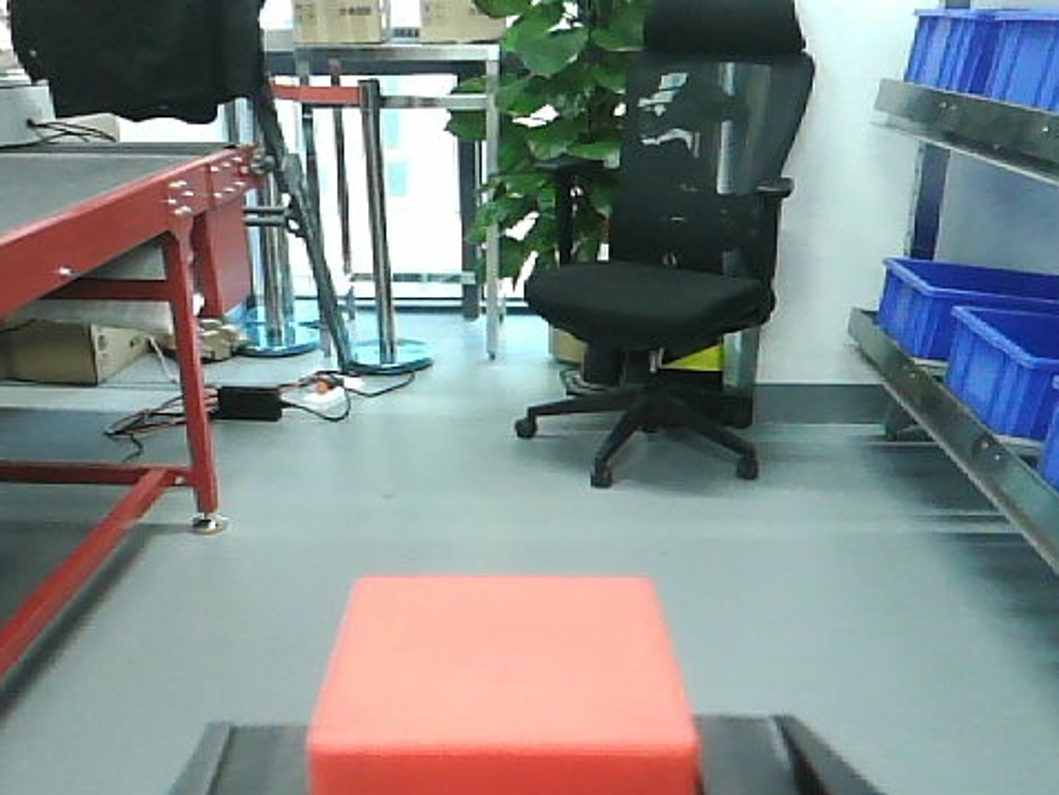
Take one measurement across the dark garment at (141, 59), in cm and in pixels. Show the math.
Real size ~ 54.8 cm
Endpoints: (21, 59), (260, 59)
Size in the image = 260 - 21 = 239 px
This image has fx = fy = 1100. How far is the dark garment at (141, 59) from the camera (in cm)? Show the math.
Depth = focal length * real size / size in the image = 1100 * 54.8 / 239 = 252.2 cm
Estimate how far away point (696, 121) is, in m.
2.837
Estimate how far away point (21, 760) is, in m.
1.700
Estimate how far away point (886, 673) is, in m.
1.918
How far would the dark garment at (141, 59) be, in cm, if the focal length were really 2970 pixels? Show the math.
Depth = focal length * real size / size in the image = 2970 * 54.8 / 239 = 681.0 cm
